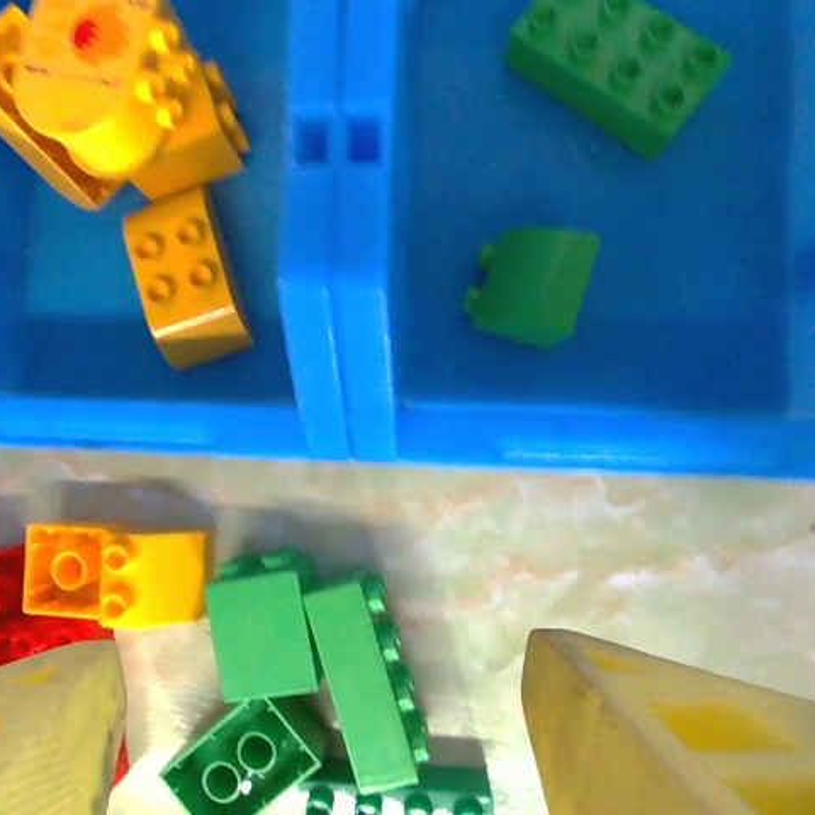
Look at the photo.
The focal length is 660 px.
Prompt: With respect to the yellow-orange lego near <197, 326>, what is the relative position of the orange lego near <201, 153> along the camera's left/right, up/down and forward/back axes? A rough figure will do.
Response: 0cm right, 6cm up and 0cm back

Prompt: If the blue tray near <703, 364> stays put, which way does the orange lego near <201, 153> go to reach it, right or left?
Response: right

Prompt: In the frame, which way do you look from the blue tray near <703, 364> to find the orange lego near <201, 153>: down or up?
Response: up

